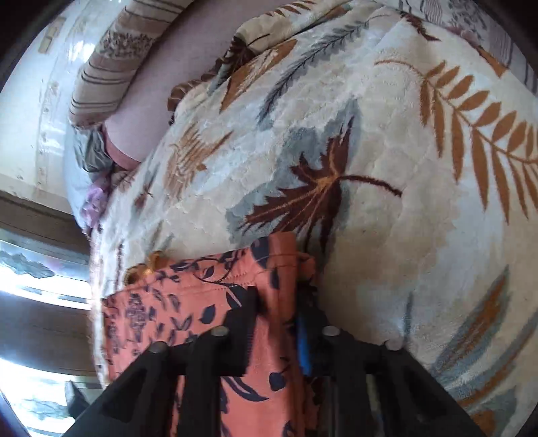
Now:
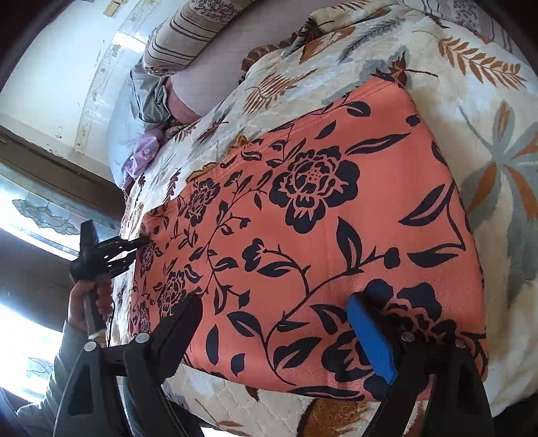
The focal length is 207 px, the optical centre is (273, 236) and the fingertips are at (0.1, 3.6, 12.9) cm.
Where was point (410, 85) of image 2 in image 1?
[342, 221]
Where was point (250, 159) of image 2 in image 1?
[159, 300]
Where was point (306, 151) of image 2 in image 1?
[194, 333]
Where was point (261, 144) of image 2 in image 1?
[162, 287]
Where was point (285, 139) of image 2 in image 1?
[177, 297]
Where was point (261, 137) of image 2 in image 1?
[163, 276]
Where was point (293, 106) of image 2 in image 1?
[200, 208]
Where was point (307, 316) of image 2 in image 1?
out of view
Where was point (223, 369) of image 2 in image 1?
out of view
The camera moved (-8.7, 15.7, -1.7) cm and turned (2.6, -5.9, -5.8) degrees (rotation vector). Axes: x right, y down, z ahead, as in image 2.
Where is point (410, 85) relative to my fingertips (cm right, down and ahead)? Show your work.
Match in image 1: (342, 221)
Lens distortion: too large to triangulate
Estimated depth ≈ 13.5 cm
Right of the camera ≈ 14.2 cm
Down from the camera ≈ -15.7 cm
From the fingertips = (right, down, depth) − fingertips = (14.2, -15.7, 13.5) − (0.1, 3.6, 12.9) = (14.1, -19.3, 0.6) cm
Would closing now pinch that exact spot? no
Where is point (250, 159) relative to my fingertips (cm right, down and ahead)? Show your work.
Match in image 1: (159, 300)
Lens distortion: too large to triangulate
Estimated depth ≈ 22.4 cm
Right of the camera ≈ -2.6 cm
Down from the camera ≈ -8.9 cm
From the fingertips = (right, down, depth) − fingertips = (-2.6, -8.9, 22.4) − (0.1, 3.6, 12.9) = (-2.7, -12.5, 9.5) cm
Would closing now pinch that exact spot? no
